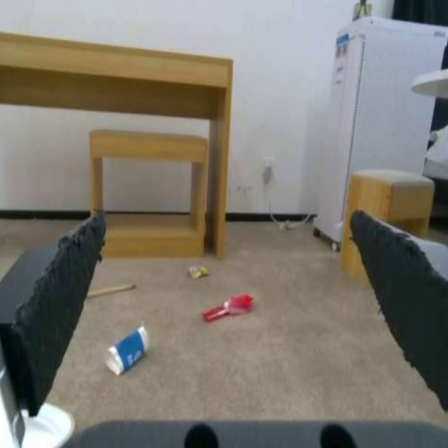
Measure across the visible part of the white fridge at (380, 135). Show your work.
Actual size ~ 60.4 cm
Edge pixels: (327, 128), (427, 143)
Size in the image = sqrt((427 - 327)**2 + (143 - 128)**2) = 101 px
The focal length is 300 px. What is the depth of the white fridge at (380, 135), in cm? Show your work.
Distance from the camera = focal length * actual size / size in the image = 300 * 60.4 / 101 = 179.4 cm
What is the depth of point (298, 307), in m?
1.268
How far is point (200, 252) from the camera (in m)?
1.652
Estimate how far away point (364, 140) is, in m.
1.768
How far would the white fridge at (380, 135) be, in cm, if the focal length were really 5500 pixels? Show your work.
Distance from the camera = focal length * actual size / size in the image = 5500 * 60.4 / 101 = 3289.1 cm
